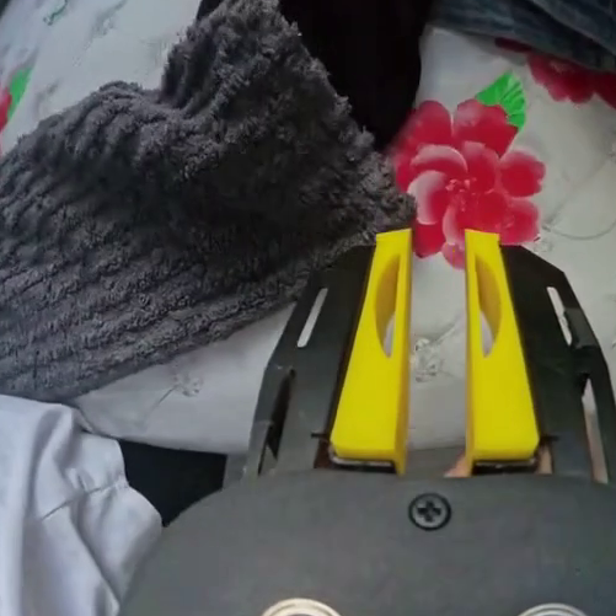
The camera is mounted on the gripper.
Find the real distance, not the image one, between the point at (173, 378) and the point at (456, 406).
13.0 inches
Find the real distance, not the image one, between the point at (563, 244) and the point at (610, 320).
4.4 inches
Find the real distance, not the image one, between the point at (517, 123) and the point at (465, 133).
2.4 inches
